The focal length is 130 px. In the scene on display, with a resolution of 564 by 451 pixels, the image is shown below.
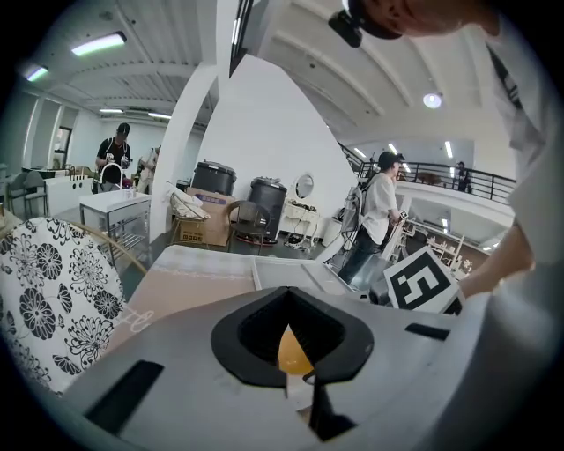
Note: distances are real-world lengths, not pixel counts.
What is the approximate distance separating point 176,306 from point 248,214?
154.1 centimetres

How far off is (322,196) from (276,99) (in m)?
2.31

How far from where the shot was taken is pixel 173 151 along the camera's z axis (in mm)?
1119

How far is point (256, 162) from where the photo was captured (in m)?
2.30

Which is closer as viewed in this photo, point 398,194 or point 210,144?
point 210,144

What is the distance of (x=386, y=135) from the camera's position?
162.45 inches

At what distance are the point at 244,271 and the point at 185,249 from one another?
21.0 centimetres

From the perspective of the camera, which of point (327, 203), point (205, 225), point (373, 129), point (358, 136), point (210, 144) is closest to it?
point (205, 225)

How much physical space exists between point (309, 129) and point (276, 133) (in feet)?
2.56

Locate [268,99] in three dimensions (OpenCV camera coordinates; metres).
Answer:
(-0.287, -2.364, 1.985)

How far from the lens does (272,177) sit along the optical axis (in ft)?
8.18

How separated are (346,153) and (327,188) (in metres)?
3.09

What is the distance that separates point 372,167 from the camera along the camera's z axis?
5213mm

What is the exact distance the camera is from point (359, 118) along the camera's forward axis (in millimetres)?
4900

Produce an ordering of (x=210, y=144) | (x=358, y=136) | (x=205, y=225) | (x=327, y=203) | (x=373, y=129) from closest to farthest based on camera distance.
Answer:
(x=205, y=225)
(x=210, y=144)
(x=327, y=203)
(x=373, y=129)
(x=358, y=136)

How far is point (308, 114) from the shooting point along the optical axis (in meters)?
2.35

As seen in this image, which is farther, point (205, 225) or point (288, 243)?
point (288, 243)

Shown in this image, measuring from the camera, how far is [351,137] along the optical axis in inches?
226.38

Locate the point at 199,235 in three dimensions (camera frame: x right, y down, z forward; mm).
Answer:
(-1044, 150, 1497)

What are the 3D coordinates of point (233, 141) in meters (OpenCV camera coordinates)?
(-0.869, -1.451, 2.046)

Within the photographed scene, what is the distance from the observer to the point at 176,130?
1061 mm

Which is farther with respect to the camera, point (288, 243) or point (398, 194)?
point (398, 194)

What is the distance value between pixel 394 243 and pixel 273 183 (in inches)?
167.16
